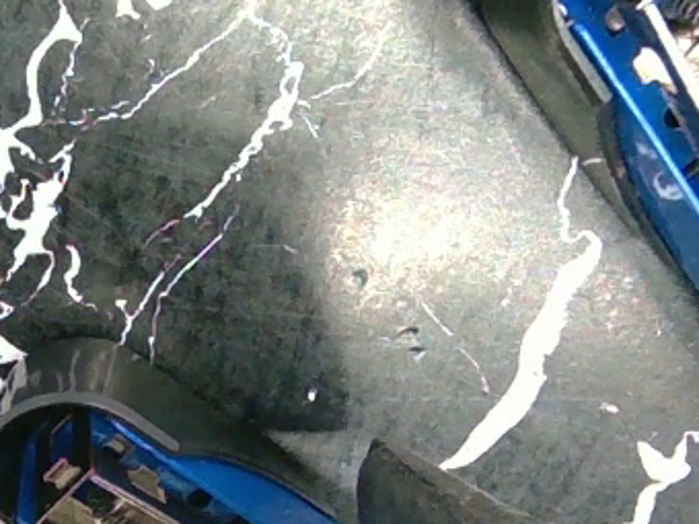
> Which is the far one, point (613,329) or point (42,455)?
point (613,329)
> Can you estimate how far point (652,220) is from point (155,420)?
3.2 in
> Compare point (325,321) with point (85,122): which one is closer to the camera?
point (85,122)
